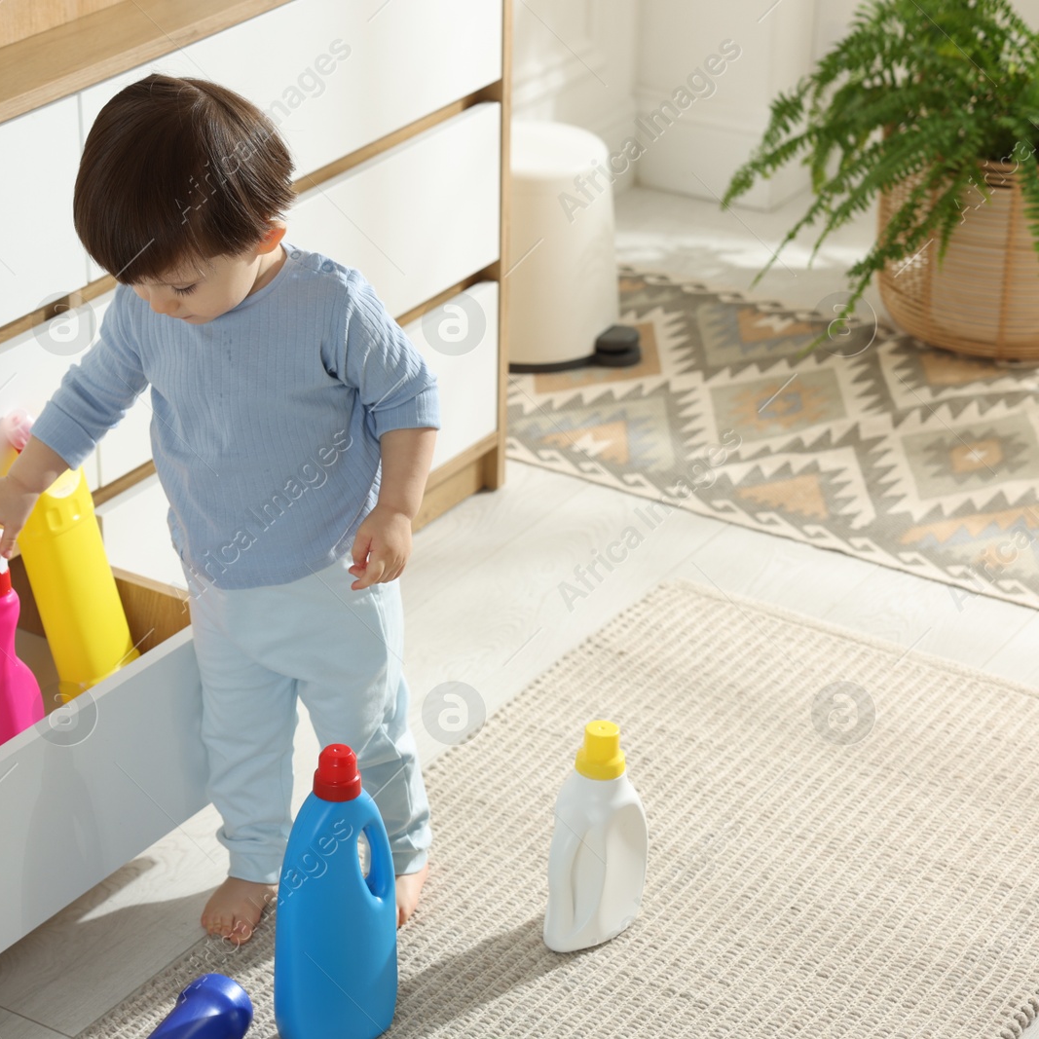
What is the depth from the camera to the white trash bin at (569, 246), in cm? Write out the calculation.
Opposite edges: (558, 122), (558, 370)
True size across the line of sight ~ 22.2 cm
Size in pixels = 370 - 122 = 248 px
Focal length ~ 4300 px
Depth = focal length * true size / size in pixels = 4300 * 22.2 / 248 = 384.9 cm
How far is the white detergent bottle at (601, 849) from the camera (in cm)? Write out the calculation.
Opposite edges: (603, 719), (587, 948)
True size across the line of sight ~ 15.5 cm
Size in pixels = sqrt((603 - 587)**2 + (948 - 719)**2) = 230 px
Depth = focal length * true size / size in pixels = 4300 * 15.5 / 230 = 289.8 cm
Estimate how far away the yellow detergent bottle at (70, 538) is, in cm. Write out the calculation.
Opposite edges: (19, 414), (98, 683)
True size across the line of sight ~ 19.5 cm
Size in pixels = sqrt((98 - 19)**2 + (683 - 414)**2) = 280 px
Depth = focal length * true size / size in pixels = 4300 * 19.5 / 280 = 299.5 cm
